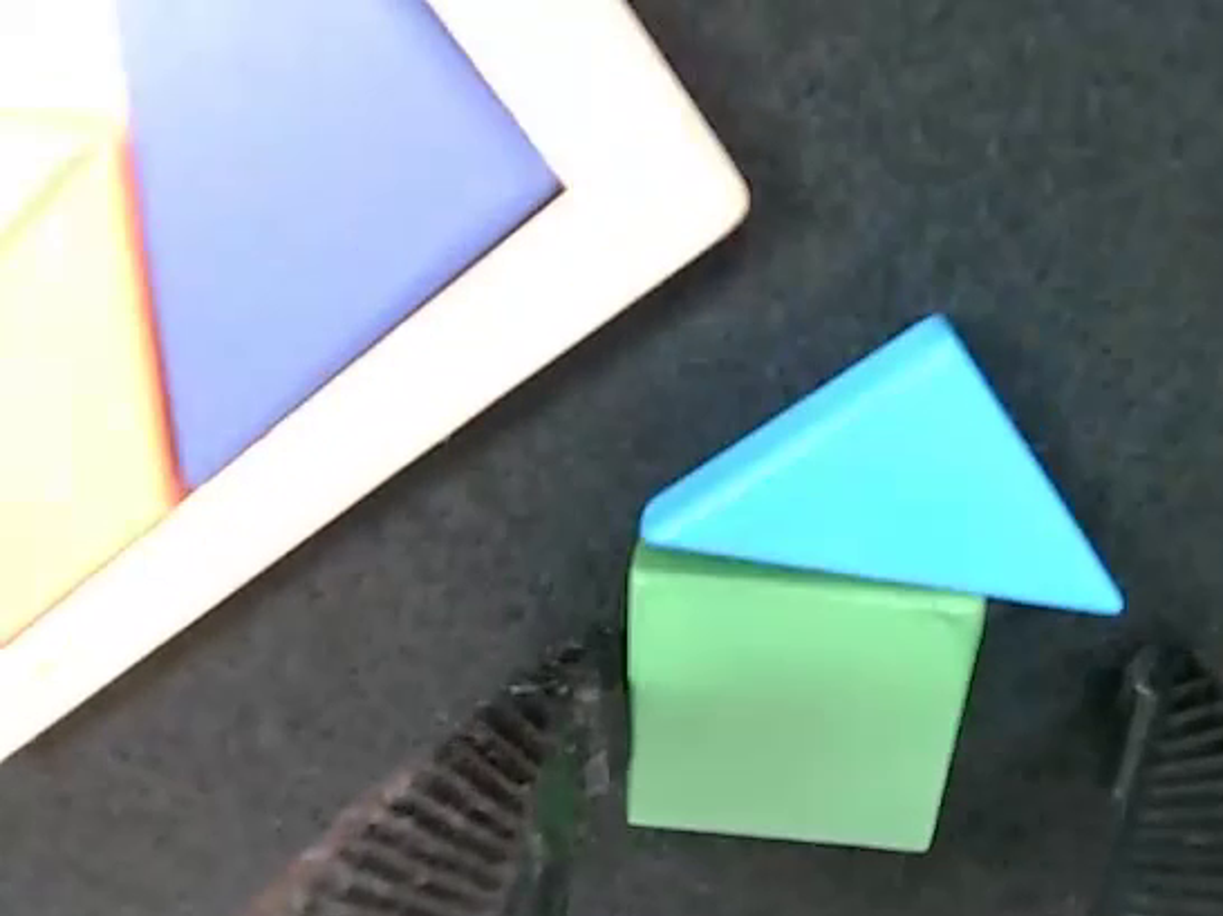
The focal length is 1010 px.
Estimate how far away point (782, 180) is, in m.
0.090
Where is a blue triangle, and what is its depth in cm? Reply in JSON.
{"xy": [899, 475], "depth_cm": 9.8}
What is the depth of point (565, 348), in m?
0.100
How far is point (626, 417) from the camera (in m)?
0.103
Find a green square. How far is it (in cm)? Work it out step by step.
Pixel: (798, 695)
Opposite edges: (632, 684), (955, 732)
Span in the image = sqrt((955 - 632)^2 + (732 - 684)^2) = 327 px
True span: about 3.7 cm
Depth = focal length * true span / span in the image = 1010 * 3.7 / 327 = 11.4 cm
